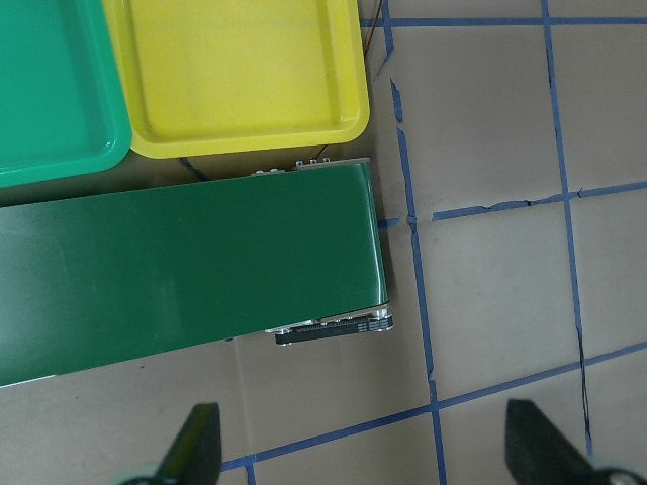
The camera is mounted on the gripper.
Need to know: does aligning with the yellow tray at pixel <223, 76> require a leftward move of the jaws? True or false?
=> true
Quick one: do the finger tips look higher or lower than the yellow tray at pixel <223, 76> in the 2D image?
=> The finger tips are lower in the 2D image.
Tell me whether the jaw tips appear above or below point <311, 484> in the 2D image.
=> In the 2D image, the jaw tips are above point <311, 484>.
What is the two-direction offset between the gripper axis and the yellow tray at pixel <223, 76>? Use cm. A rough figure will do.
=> Shift 12 centimeters left and 20 centimeters up.
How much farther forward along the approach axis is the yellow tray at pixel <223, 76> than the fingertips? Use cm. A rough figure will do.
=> 36 centimeters from the fingertips.
